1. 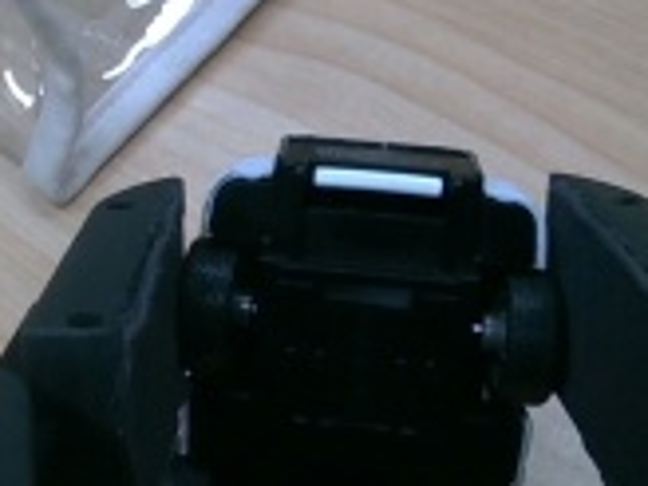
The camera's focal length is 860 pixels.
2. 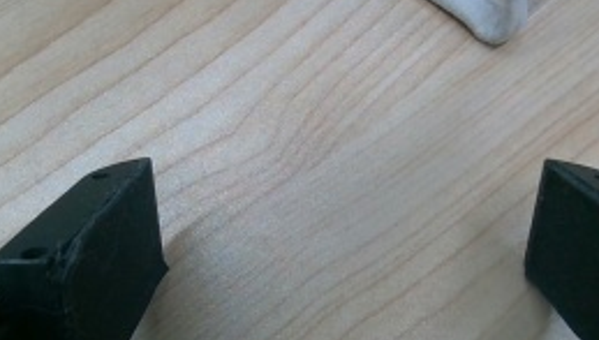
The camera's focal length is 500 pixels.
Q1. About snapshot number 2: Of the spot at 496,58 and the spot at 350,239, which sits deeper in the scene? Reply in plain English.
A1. Ranking the spot at 496,58 and the spot at 350,239 by depth, the farther comes out as the spot at 496,58.

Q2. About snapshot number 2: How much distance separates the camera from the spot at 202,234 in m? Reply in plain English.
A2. The depth of the spot at 202,234 is 0.108 meters.

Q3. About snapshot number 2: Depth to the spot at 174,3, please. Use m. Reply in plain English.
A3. From where the picture was taken, the spot at 174,3 is about 0.140 meters away.

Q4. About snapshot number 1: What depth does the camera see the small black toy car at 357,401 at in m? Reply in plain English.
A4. The camera depth at the small black toy car at 357,401 is 0.095 meters.

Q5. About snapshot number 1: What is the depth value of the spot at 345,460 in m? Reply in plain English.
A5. The spot at 345,460 sits 0.096 meters from the camera.

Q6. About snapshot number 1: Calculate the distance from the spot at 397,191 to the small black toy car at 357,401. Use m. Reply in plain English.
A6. Straight-line distance, the spot at 397,191 to the small black toy car at 357,401: 0.023 meters.

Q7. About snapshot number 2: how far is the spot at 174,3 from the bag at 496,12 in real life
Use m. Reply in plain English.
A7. The distance of the bag at 496,12 from the spot at 174,3 is about 0.086 meters.

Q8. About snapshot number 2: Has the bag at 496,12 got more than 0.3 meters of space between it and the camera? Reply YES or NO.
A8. NO

